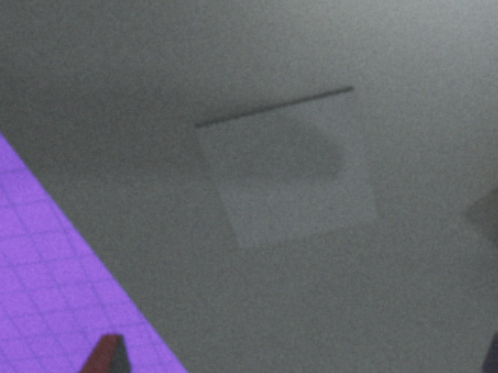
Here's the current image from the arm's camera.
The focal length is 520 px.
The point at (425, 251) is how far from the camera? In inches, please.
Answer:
8.3 in, roughly.
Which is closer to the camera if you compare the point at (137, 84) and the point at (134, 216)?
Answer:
The closer one is the point at (137, 84).
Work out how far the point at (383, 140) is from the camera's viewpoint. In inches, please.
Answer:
Estimated at 7.2 in.
